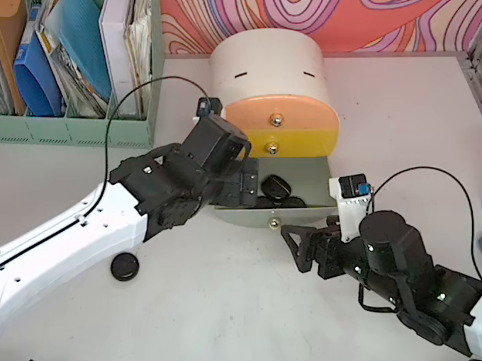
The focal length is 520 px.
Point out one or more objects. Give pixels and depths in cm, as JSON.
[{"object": "white three-drawer cabinet", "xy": [276, 93], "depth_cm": 83.0}, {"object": "yellow middle drawer", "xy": [270, 144], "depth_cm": 89.9}, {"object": "green file organizer", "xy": [60, 131], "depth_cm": 102.5}, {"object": "teal folder", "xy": [74, 11], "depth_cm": 95.1}, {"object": "brown folder", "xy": [6, 23], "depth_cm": 83.2}, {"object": "blue folder", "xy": [34, 78], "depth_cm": 93.2}]
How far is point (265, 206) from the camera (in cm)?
95.3
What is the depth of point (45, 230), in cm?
48.7
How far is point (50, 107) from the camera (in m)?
1.00
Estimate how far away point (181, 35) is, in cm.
122.5
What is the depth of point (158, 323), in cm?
85.2
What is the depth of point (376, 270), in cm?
64.8
